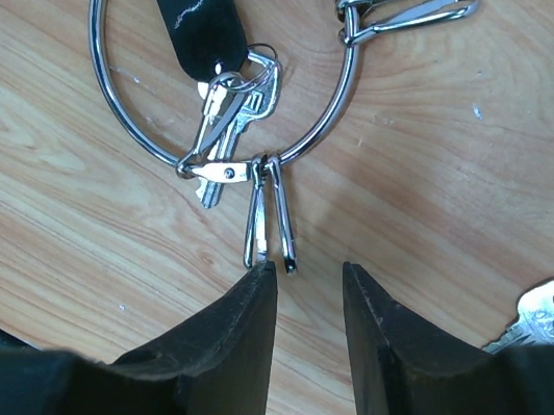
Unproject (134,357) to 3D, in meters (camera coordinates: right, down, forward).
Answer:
(-0.024, 0.025, 0.077)

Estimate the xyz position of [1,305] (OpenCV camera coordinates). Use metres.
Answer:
(-0.109, 0.039, 0.186)

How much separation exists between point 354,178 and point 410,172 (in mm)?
18

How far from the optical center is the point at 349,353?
0.15 m

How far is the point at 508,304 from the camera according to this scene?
5.50 inches

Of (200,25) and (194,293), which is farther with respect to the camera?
(194,293)

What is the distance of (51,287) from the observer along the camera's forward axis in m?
0.18

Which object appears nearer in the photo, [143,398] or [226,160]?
[143,398]

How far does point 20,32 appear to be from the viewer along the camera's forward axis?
154 mm

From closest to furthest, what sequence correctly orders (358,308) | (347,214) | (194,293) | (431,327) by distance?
(431,327), (358,308), (347,214), (194,293)

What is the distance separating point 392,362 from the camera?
0.251 ft

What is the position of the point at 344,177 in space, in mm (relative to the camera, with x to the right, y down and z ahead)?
(22, -10, 142)

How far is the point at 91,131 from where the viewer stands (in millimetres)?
157

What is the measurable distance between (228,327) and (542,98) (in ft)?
0.35

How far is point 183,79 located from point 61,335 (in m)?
0.11

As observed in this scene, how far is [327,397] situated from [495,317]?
0.07 metres

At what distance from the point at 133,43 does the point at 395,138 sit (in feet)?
0.29

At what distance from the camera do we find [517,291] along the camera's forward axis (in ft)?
0.45

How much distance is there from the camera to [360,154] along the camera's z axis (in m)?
0.14

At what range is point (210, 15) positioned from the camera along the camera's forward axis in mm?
134

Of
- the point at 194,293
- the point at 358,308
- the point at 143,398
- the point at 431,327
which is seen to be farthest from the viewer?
the point at 194,293

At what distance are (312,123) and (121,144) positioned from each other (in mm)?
66

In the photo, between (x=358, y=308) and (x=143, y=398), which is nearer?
(x=143, y=398)
